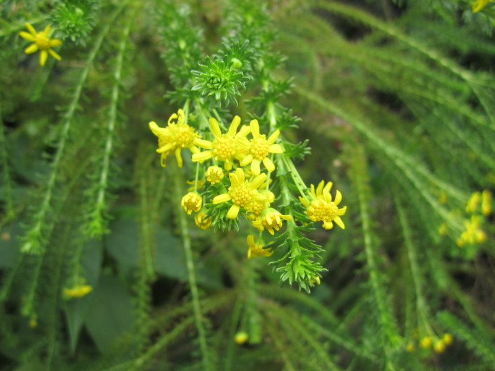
| the out-of-focus yellow flower @ (41, 42) vs the yellow flower cluster @ (242, 176) (larger) | The yellow flower cluster. |
